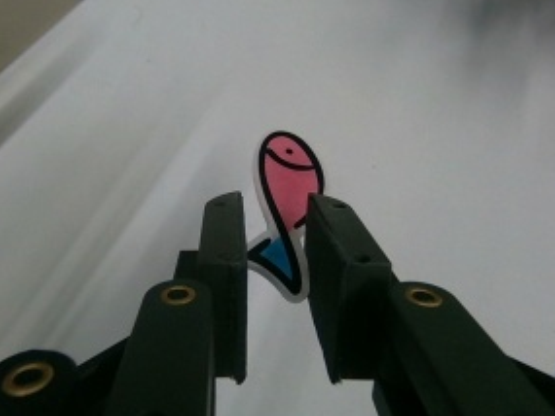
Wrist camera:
Please tell me the depth of the point at [361, 20] as seen from the camera. In centimetres, please. Answer in JSON.
Answer: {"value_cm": 27.4}
depth from camera for the fish sticker seen at [289, 197]
In centimetres, please. Answer in JSON.
Answer: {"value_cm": 10.1}
Estimate depth: the point at [47, 243]. In centimetres, please. Answer in JSON.
Answer: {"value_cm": 15.8}
In this picture, how far from the camera is the point at [10, 96], in centimetres? Answer in JSON.
Answer: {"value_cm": 18.5}
Is the point at [207, 253] farther from the camera than the point at [74, 222], or is it the other way around? Answer in JSON.
Answer: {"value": "point at [74, 222]"}
How far off is the point at [184, 4] from whoever took this picture, in centimetres? Answer in JSON.
Answer: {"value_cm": 24.2}
Depth to the point at [275, 125], please. In centimetres, please. Answer in JSON.
Answer: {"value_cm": 21.6}
